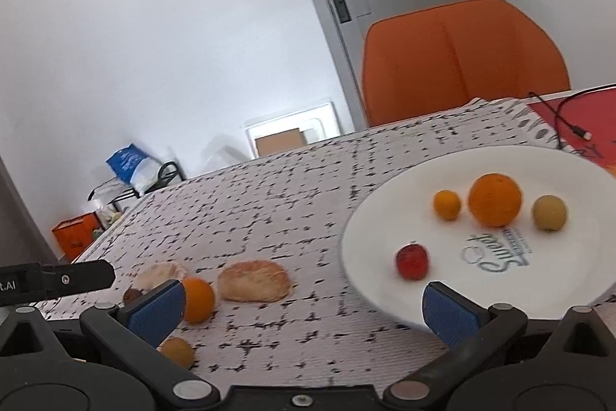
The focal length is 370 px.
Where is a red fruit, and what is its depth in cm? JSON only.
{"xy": [411, 260], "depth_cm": 23.3}
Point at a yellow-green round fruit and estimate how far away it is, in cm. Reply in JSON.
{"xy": [549, 210], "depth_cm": 21.4}
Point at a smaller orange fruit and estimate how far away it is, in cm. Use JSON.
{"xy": [447, 204], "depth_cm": 27.6}
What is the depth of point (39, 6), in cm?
167.3
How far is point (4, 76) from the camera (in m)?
1.92
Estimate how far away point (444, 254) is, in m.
0.25
